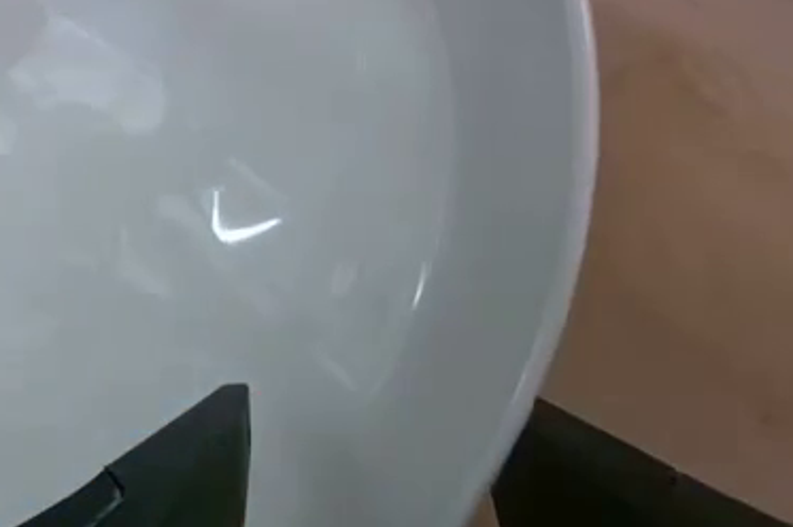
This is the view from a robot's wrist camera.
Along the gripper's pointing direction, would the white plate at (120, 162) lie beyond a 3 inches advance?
no

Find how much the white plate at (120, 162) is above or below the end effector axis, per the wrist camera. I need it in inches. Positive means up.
1.2

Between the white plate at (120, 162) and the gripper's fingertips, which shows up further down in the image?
the gripper's fingertips

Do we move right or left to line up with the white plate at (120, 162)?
left

